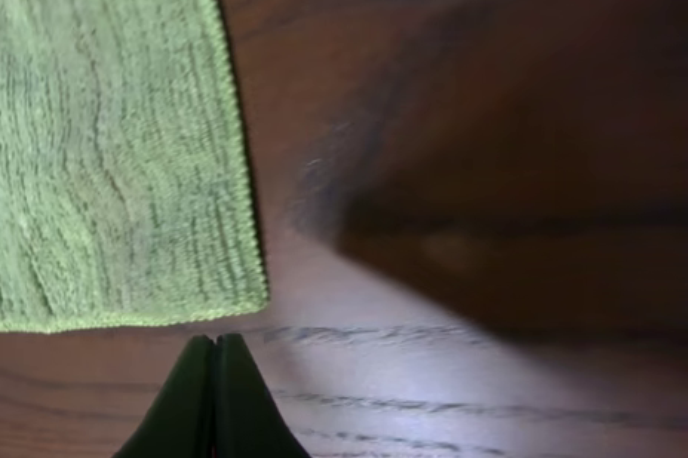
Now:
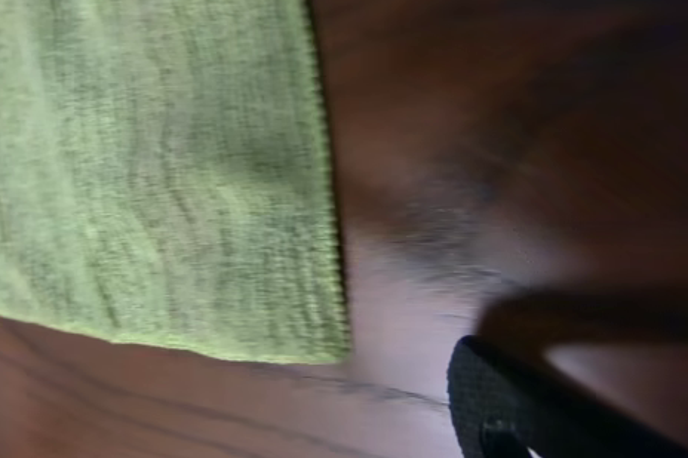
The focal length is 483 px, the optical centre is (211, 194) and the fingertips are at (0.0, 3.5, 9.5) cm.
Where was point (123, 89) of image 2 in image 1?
[53, 82]
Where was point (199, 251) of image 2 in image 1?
[131, 228]
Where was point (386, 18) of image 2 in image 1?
[282, 6]
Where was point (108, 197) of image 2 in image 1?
[41, 184]
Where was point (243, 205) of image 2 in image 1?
[170, 178]
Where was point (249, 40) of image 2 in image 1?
[171, 30]
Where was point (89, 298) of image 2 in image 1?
[22, 291]
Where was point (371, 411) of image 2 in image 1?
[291, 352]
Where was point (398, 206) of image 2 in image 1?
[301, 166]
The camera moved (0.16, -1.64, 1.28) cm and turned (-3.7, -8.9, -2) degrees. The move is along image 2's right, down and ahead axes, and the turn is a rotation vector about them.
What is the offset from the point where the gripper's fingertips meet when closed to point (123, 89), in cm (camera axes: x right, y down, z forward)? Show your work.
Same point in image 1: (53, 82)
Lens distortion: small
Without the rotation = (53, 82) rotated by (3.7, 8.9, 2) degrees = (135, 49)
Parallax in y = 49 - 89 = -40 px
Pixels from centre = 49 - 194 = -145 px
Depth = (focal length * move down - pixels from centre * move ahead) / parallax = (483 * (-1.64) - (-145) * 1.28) / (-40) = (-792.12 - (-185.6)) / (-40) = -606.52 / (-40) = 15.2 cm
Right of the camera = (x - centre x) * depth / focal length = (123 - 211) * 15.2 / 483 = -2.8 cm
Down from the camera = (y - centre y) * depth / focal length = (89 - 194) * 15.2 / 483 = -3.3 cm
Offset = (right, down, depth) - fingertips = (-2.8, -3.3, 15.2) - (0.0, 3.5, 9.5) = (-2.8, -6.8, 5.7) cm
Between the fingers? no
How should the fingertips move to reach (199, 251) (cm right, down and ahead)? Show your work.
Same point in image 1: (131, 228)
Lens distortion: small
Without the rotation = (131, 228) rotated by (3.7, 8.9, 2) degrees = (206, 195)
Parallax in y = 195 - 251 = -56 px
Pixels from centre = 195 - 194 = 1 px
Depth = (focal length * move down - pixels from centre * move ahead) / parallax = (483 * (-1.64) - 1 * 1.28) / (-56) = (-792.12 - 1.28) / (-56) = -793.4 / (-56) = 14.2 cm
Right of the camera = (x - centre x) * depth / focal length = (199 - 211) * 14.2 / 483 = -0.4 cm
Down from the camera = (y - centre y) * depth / focal length = (251 - 194) * 14.2 / 483 = 1.7 cm
Offset = (right, down, depth) - fingertips = (-0.4, 1.7, 14.2) - (0.0, 3.5, 9.5) = (-0.4, -1.8, 4.7) cm
Between the fingers? no
